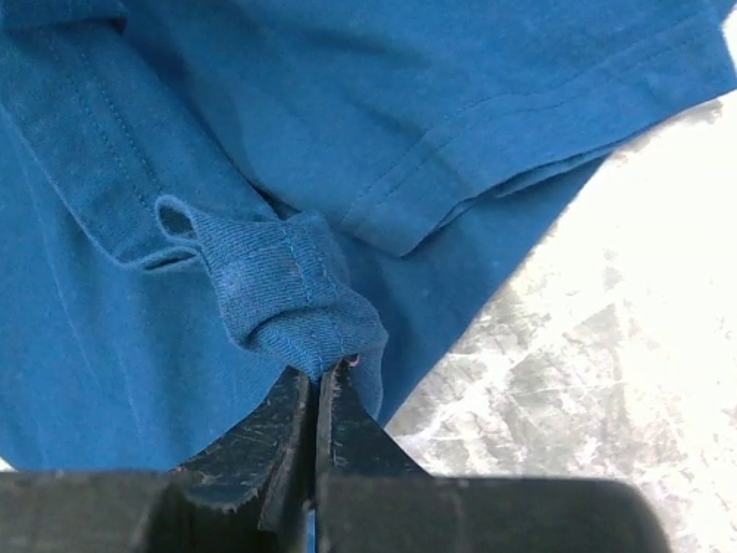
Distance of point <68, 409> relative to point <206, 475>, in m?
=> Straight line: 0.19 meters.
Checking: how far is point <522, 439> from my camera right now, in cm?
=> Around 22 centimeters.
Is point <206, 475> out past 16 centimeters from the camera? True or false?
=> false
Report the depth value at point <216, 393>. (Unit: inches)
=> Estimated at 9 inches.
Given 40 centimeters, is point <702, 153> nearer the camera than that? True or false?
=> true
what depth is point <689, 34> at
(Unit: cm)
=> The camera is 18 centimeters from point <689, 34>.
